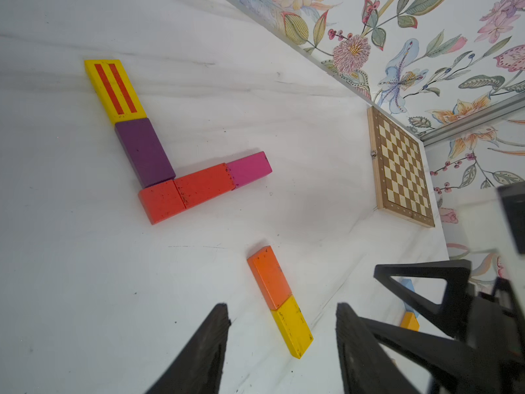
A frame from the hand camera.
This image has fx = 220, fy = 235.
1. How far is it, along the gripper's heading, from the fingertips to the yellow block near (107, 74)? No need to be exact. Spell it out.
one hundred sixty-three millimetres
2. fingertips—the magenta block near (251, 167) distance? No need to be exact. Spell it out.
one hundred ninety-seven millimetres
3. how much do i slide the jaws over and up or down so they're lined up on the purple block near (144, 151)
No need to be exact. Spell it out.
left by one hundred twenty-eight millimetres, then up by twenty-seven millimetres
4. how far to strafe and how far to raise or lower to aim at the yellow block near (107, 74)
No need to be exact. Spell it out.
left by one hundred sixty-one millimetres, then up by eighty-seven millimetres
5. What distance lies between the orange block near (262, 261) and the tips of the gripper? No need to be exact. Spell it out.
one hundred fifty-six millimetres
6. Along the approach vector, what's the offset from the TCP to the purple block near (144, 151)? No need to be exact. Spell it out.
one hundred thirty-six millimetres
